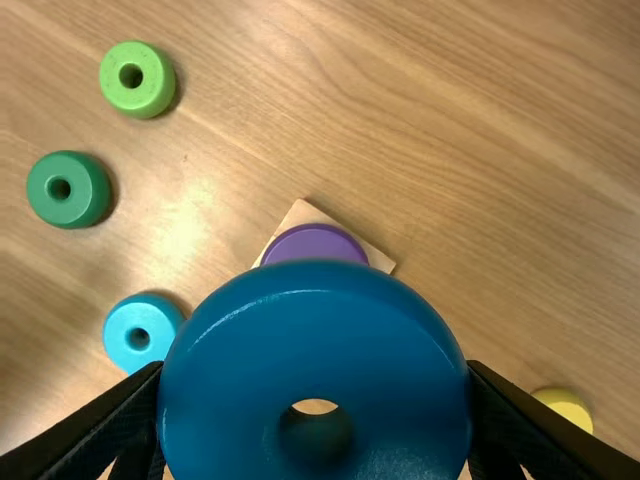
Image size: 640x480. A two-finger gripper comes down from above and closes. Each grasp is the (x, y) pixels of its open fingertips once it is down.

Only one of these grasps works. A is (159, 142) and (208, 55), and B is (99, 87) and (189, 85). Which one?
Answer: B

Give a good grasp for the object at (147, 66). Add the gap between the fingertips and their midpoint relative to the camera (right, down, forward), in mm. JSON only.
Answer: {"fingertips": [[119, 126], [170, 40]], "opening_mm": 74, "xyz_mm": [-125, -118, 286]}

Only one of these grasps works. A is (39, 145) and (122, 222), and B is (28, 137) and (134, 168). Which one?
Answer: A

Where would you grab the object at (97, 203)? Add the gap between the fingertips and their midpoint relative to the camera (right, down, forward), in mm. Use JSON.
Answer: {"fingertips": [[75, 240], [76, 138]], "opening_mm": 78, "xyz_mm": [-182, -40, 295]}

